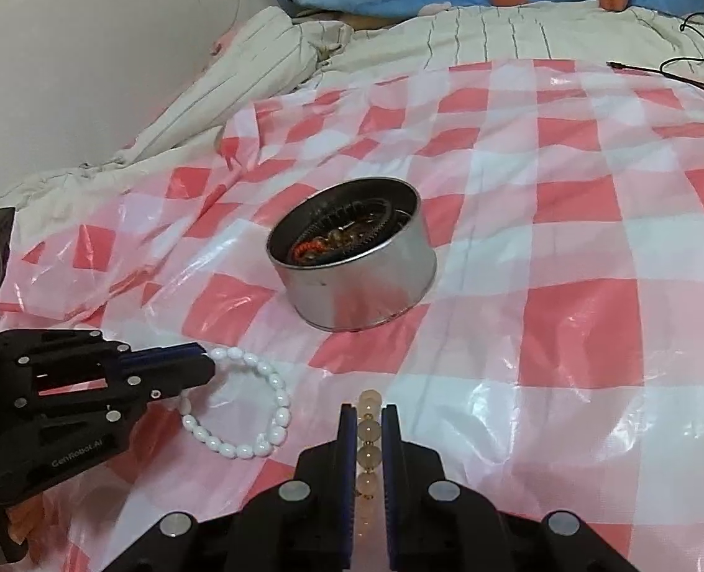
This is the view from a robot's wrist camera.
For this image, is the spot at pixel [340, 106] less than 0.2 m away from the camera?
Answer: No
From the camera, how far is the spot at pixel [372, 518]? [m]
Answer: Approximately 0.127 m.
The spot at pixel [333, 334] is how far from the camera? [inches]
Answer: Looks like 8.7 in.
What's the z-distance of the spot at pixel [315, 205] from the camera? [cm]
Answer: It's 26.7 cm away.
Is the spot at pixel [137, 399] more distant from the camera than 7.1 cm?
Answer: Yes
